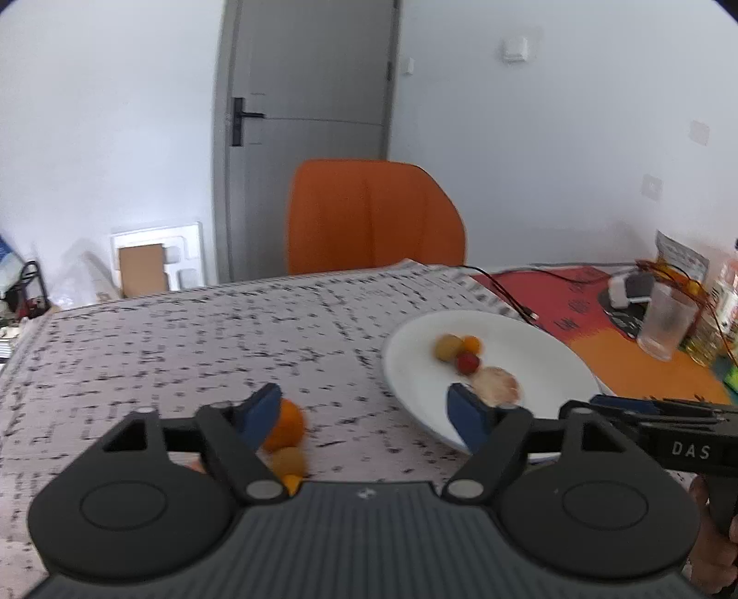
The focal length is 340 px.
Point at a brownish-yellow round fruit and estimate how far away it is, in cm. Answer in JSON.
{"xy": [447, 346], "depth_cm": 33.5}
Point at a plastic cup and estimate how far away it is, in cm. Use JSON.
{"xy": [657, 344], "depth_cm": 38.9}
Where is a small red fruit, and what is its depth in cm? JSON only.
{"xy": [467, 362], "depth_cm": 31.9}
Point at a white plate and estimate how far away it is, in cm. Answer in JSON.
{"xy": [552, 375], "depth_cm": 31.1}
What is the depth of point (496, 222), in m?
1.120
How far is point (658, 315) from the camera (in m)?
0.383
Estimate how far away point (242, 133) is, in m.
1.368
